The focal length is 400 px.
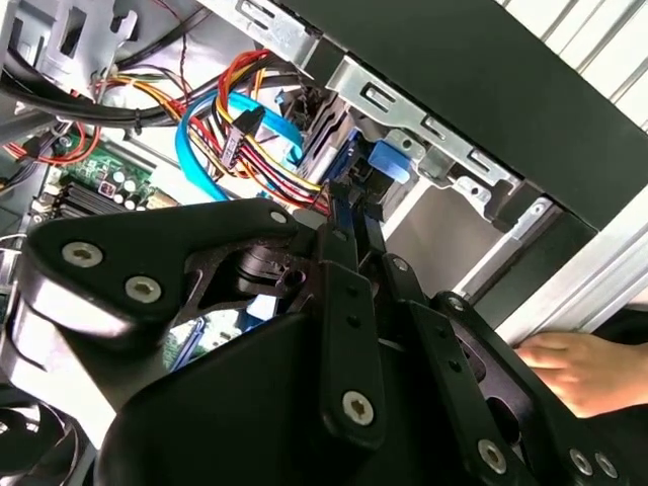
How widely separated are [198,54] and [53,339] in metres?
0.257

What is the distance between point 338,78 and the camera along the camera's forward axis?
133 mm

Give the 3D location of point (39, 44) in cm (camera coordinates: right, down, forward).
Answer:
(-18.6, -13.0, 26.2)

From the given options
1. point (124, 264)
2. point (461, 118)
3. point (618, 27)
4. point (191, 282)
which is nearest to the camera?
point (124, 264)

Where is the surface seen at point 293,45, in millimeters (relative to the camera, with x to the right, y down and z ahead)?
(-9, -63, 127)

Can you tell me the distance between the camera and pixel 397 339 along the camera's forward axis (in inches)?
3.99

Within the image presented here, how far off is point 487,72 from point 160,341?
12.4 cm

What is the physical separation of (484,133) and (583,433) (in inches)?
3.73

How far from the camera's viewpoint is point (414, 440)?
0.240 ft

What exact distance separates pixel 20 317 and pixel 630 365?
0.485 metres

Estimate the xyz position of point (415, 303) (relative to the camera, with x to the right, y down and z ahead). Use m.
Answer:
(0.024, 0.016, 0.102)

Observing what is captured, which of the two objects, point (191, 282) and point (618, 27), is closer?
point (191, 282)

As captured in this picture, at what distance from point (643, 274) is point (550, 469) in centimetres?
40.1

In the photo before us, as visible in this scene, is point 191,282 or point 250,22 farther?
point 250,22

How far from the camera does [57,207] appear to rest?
11.83 inches

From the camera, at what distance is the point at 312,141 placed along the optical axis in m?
0.224

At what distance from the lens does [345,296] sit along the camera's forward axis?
91 millimetres

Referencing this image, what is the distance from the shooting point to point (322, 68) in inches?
5.16

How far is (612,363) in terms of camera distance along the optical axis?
386 mm

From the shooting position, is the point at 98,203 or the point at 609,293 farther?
the point at 609,293

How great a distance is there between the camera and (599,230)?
156 millimetres

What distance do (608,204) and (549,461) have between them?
0.111 metres

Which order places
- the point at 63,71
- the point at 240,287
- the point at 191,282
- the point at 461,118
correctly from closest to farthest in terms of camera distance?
the point at 191,282 → the point at 240,287 → the point at 461,118 → the point at 63,71
